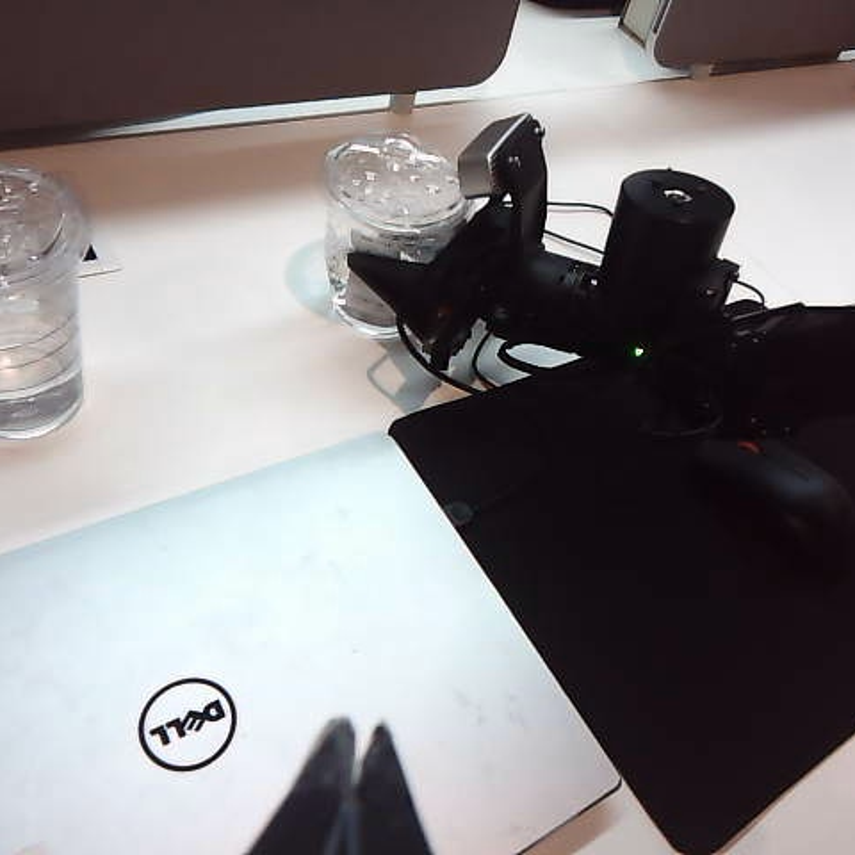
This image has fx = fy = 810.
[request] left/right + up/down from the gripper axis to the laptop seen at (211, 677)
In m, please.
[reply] Left: 0.096 metres / down: 0.197 metres
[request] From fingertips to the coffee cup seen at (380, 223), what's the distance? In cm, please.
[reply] Approx. 41.9 centimetres
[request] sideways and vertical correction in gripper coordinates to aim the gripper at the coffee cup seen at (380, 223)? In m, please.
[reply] Left: 0.030 metres / down: 0.046 metres
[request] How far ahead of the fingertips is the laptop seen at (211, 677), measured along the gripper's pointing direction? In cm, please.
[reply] Approx. 20.1 centimetres
